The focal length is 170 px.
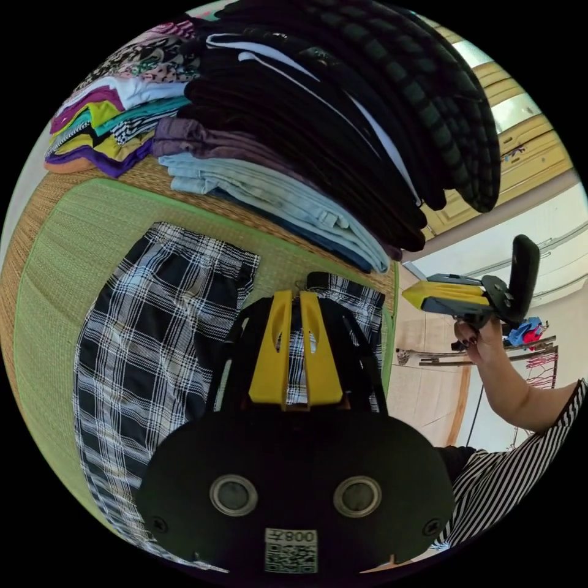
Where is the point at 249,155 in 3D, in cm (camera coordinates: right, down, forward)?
(-4.1, -12.3, 11.4)

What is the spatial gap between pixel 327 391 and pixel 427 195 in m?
0.202

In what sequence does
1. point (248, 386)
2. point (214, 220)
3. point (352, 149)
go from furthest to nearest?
point (214, 220) → point (352, 149) → point (248, 386)

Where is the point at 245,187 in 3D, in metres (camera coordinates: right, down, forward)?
(-0.048, -0.104, 0.137)

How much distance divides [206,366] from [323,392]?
113mm

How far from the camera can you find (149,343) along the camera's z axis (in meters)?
0.114

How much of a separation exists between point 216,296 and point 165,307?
0.049m

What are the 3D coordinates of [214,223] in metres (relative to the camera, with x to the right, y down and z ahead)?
(-0.088, -0.079, 0.159)

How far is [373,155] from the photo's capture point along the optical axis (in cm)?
11.3

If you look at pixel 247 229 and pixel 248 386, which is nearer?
pixel 248 386

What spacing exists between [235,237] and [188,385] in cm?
14.8

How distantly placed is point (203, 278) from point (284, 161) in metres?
0.126

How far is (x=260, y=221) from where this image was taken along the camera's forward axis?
0.582 ft

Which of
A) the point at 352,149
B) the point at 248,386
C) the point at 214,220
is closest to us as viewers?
the point at 248,386

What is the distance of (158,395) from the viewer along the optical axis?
10.8cm

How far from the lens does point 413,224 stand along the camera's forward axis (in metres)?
0.165

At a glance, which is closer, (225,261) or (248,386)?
(248,386)

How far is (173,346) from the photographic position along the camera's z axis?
12.3 cm

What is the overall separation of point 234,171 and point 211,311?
0.423ft

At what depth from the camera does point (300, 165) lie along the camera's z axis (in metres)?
0.123

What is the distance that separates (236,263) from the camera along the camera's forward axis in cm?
15.3

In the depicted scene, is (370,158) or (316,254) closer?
(370,158)

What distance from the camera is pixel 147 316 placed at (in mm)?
117
